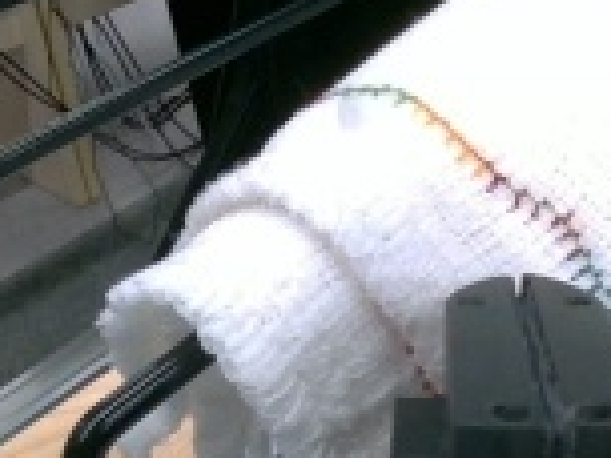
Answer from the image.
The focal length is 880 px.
- In this picture, how far from the camera is point (464,218)?
A. 3.2 cm B. 1.6 cm C. 13.0 cm D. 6.5 cm
- C
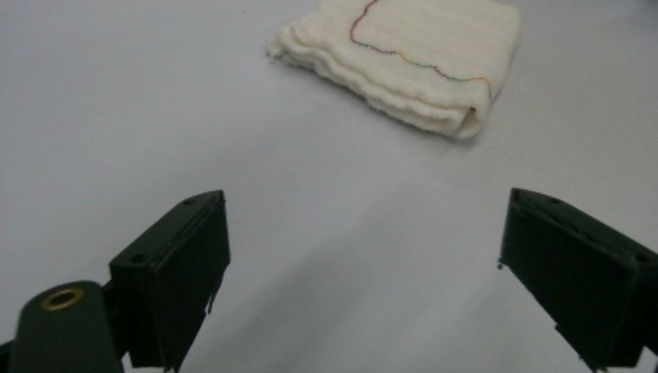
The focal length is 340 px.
- In this picture, how far from the camera is point (64,132)?
A. 17.7 cm B. 8.5 cm
- A
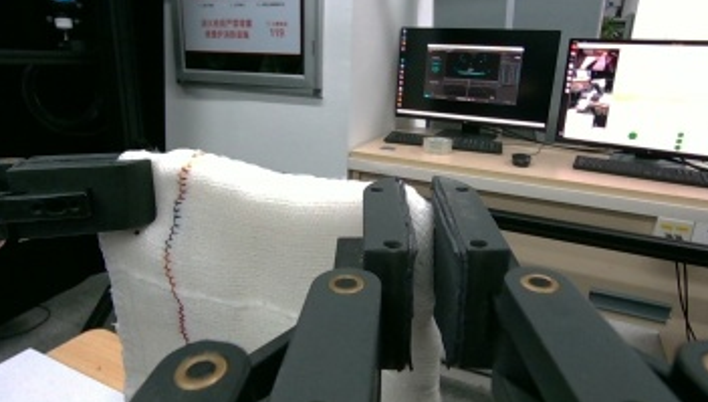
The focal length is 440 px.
- In this picture, how far from the camera is point (535,150)?
A. 156.9 cm B. 17.0 cm C. 74.8 cm D. 35.6 cm
- A
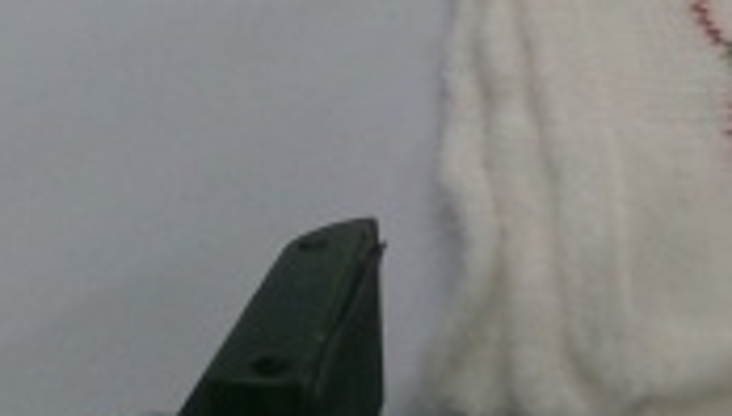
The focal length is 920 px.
- In this picture, how far from the camera is point (401,250)?
A. 7.6 cm B. 14.6 cm C. 4.0 cm
- B
